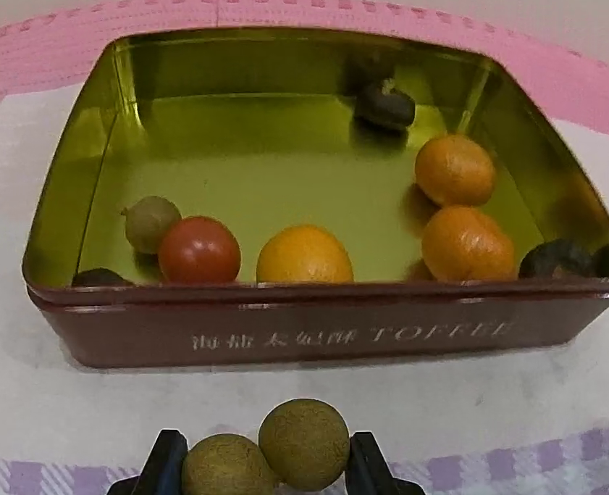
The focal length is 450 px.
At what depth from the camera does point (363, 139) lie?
255mm

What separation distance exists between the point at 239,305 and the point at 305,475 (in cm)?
5.3

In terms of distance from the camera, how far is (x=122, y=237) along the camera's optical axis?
193 millimetres

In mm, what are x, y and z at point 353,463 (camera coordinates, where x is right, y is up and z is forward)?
(13, -53, 102)

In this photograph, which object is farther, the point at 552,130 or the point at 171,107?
the point at 171,107

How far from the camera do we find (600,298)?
0.504 ft

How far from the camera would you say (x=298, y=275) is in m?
0.154

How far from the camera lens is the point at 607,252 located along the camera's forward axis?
17.3 centimetres

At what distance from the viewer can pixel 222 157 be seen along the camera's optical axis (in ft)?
0.762

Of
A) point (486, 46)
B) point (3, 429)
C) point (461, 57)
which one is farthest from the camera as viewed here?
point (486, 46)

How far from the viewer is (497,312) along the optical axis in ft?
0.494

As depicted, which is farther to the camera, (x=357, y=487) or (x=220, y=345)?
(x=220, y=345)

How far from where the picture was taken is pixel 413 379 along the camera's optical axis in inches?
6.58

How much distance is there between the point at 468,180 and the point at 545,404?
0.358ft

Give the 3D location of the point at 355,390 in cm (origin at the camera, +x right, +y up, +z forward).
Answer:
(2.0, -5.3, 16.2)

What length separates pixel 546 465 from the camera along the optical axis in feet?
0.488

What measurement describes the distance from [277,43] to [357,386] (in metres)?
0.195

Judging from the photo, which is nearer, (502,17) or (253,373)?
(253,373)

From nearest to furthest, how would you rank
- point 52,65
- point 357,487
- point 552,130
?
point 357,487, point 552,130, point 52,65

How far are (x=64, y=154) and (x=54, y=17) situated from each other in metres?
0.310

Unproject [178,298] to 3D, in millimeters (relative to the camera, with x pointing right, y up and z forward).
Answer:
(-36, -14, 125)

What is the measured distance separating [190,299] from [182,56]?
0.175 metres

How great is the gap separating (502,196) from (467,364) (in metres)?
0.116
